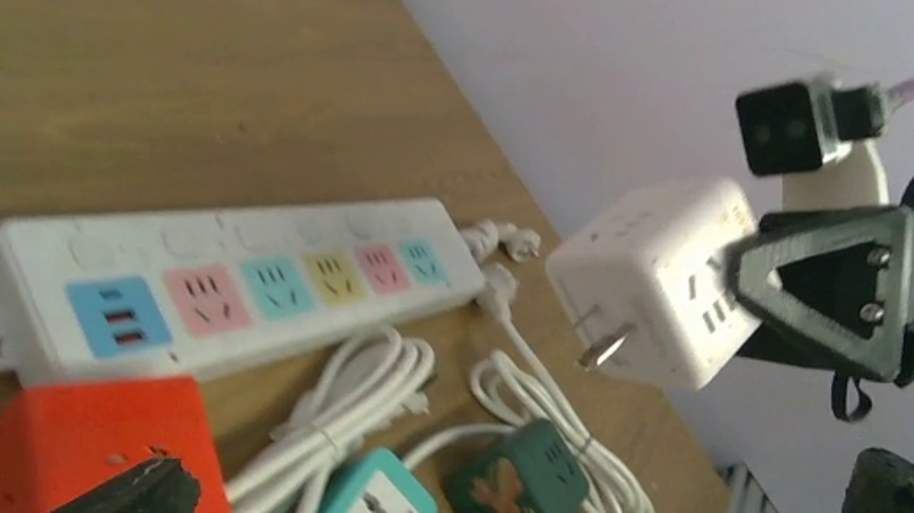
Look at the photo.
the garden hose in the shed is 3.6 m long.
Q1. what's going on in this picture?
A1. a robot gripper is holding a white cube-shaped plug adapter near a wooden surface with a power strip, coiled white cables and a few colorful blocks on it.

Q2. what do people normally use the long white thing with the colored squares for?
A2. plugging in several electrical devices

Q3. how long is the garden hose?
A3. the garden hose is 3.6 m long.

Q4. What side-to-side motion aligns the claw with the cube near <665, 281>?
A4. Right by 4.8 centimeters

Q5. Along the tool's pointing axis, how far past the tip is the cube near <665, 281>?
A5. 12.3 centimeters

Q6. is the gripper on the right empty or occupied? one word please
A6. occupied

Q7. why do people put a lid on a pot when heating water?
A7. a lid keeps the heat in so the water boils faster.

